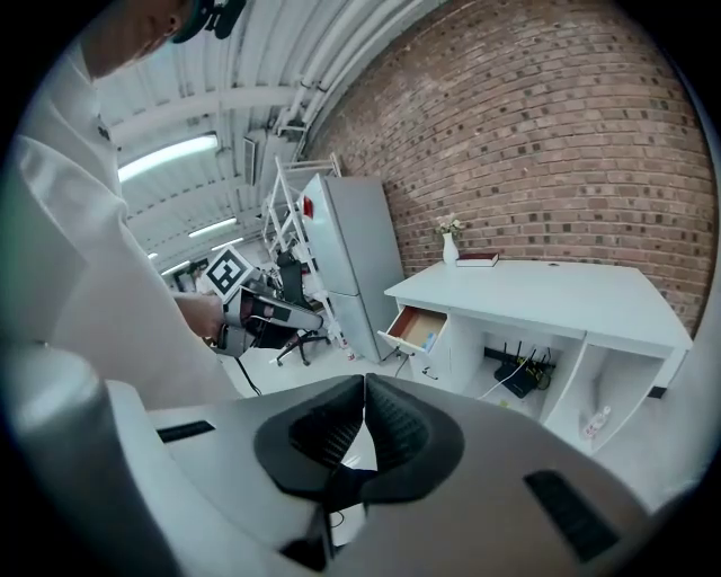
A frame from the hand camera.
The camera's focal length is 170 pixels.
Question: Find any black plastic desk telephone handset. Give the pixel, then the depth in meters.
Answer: not found

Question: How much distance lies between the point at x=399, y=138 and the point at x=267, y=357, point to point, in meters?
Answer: 3.00 metres

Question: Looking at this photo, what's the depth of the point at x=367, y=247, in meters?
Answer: 1.34 metres

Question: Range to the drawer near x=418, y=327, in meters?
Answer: 0.98 metres

